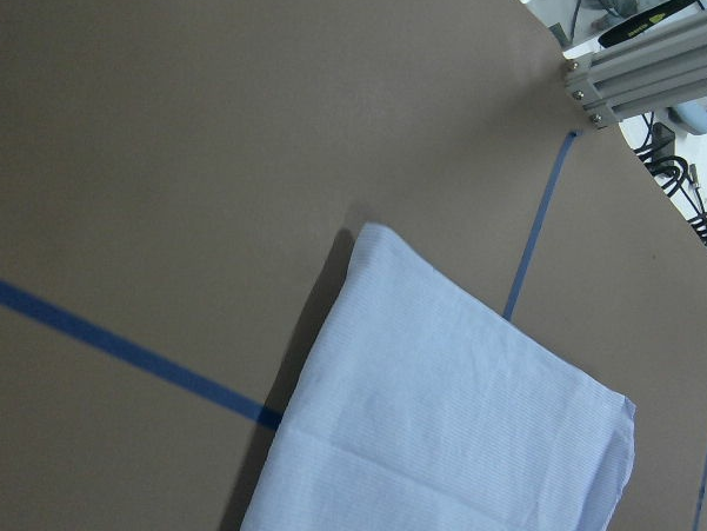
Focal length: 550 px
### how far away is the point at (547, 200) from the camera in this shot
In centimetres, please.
Approx. 48 centimetres.

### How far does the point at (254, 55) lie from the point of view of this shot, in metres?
Approx. 0.32 metres.

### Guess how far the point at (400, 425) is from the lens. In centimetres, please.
Approx. 36 centimetres.

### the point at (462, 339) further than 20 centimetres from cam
Yes.

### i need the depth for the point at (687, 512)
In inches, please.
Approx. 23 inches.

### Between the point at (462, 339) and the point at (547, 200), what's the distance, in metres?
Approx. 0.16 metres.

